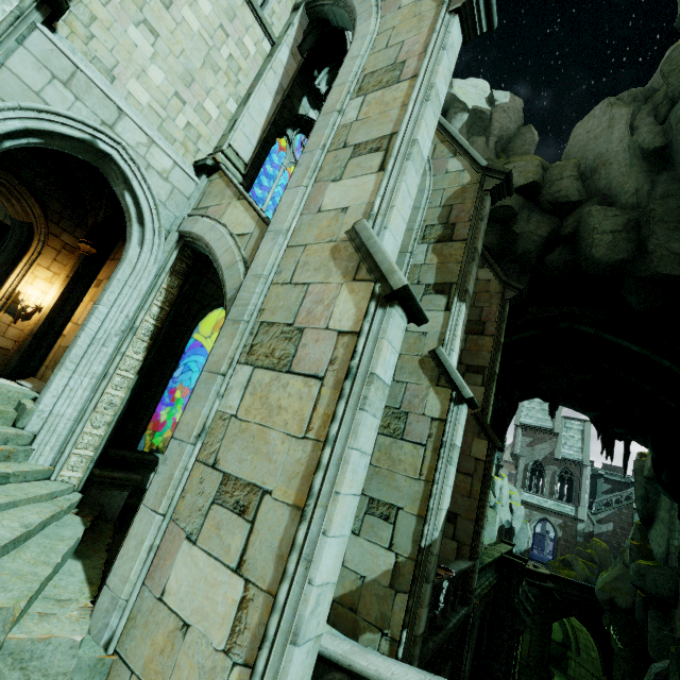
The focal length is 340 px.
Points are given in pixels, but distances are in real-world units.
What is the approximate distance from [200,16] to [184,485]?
33.9 ft

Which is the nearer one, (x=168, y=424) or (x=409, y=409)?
(x=409, y=409)

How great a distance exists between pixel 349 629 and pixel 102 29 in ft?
40.5

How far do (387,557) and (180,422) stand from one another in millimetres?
4827

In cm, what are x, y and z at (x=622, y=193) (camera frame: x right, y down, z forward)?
(1057, -547, 1273)

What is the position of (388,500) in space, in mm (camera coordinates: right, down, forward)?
(1006, 3351, 7078)

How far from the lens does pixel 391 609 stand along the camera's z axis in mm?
6246

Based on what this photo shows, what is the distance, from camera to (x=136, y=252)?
23.6 ft

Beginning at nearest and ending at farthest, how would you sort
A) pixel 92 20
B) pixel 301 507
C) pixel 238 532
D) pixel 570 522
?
pixel 301 507 < pixel 238 532 < pixel 92 20 < pixel 570 522

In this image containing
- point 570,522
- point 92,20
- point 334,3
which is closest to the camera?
point 92,20

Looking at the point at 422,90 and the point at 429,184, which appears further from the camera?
the point at 429,184

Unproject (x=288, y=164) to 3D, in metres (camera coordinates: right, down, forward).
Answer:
(-1.70, -5.79, 11.20)

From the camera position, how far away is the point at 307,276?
482cm

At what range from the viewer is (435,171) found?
34.6 feet

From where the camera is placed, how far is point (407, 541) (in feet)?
21.6

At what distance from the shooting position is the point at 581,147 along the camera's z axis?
15.1 metres

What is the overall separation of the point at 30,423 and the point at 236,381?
439cm

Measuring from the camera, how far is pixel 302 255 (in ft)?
16.7

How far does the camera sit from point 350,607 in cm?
658

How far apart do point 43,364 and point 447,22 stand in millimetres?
12856

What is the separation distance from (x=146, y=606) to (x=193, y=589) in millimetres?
723

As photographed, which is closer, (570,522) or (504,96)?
(504,96)

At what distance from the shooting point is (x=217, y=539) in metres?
3.69
